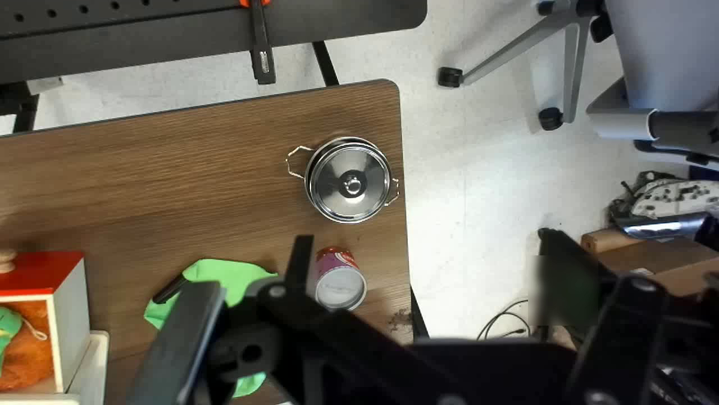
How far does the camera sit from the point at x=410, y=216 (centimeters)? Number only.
133.8
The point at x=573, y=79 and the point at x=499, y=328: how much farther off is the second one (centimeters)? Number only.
45.9
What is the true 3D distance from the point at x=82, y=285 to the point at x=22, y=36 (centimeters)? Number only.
25.7
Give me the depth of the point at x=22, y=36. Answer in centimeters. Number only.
37.3
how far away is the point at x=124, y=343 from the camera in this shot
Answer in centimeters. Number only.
51.9
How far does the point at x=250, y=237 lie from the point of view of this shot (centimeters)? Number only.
50.5
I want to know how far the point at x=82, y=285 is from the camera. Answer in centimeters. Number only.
45.9
